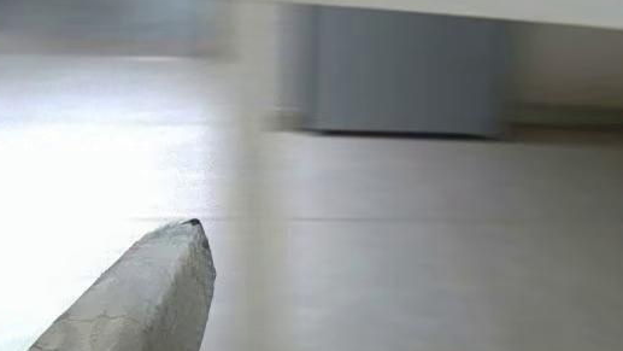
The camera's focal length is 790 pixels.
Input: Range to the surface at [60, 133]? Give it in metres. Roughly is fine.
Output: 2.3
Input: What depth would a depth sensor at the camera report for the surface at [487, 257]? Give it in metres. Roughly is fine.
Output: 1.8
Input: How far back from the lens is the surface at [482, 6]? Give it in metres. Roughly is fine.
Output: 0.5
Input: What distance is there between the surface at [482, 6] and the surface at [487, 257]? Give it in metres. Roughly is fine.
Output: 1.4
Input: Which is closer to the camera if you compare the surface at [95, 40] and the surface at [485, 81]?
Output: surface at [485, 81]
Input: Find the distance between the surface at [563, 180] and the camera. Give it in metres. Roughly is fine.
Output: 2.2
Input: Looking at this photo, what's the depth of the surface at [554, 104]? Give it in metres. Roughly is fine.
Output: 2.5
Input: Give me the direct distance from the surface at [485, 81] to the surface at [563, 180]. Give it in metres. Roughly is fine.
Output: 0.4
